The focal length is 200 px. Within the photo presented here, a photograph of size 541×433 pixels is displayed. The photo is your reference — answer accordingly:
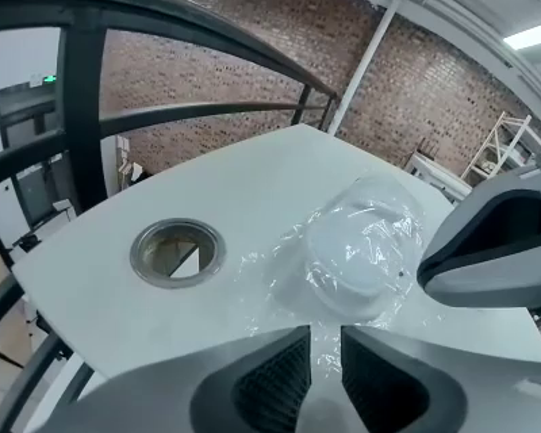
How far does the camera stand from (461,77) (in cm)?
168.1

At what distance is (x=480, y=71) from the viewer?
1.499 metres

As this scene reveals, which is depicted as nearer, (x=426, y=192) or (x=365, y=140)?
(x=426, y=192)

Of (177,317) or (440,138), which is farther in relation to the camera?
(440,138)

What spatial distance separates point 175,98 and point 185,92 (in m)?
0.275

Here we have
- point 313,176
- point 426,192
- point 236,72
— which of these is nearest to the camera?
point 313,176

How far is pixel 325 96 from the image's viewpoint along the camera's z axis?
262.2cm

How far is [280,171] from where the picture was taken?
1.059 feet

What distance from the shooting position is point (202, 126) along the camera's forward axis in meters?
3.579

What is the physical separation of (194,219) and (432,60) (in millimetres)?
3366

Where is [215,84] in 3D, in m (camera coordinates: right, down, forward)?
(-0.976, -2.128, 3.126)

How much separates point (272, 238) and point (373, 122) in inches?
119.71

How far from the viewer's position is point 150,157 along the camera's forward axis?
14.313ft

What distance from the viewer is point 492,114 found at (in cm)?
164.7

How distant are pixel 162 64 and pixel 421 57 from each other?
4199mm

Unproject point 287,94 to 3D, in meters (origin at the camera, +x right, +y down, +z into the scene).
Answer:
(0.177, -1.803, 2.804)

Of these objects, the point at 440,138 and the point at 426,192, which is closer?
the point at 426,192

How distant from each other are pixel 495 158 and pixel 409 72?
181.1cm

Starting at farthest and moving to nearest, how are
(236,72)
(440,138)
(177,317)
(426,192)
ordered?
1. (236,72)
2. (440,138)
3. (426,192)
4. (177,317)

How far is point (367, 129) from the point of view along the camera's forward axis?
2593mm

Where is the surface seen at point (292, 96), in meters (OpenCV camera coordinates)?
(0.257, -1.761, 2.797)

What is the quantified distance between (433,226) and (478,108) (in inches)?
127.17

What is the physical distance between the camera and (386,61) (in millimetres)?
2065
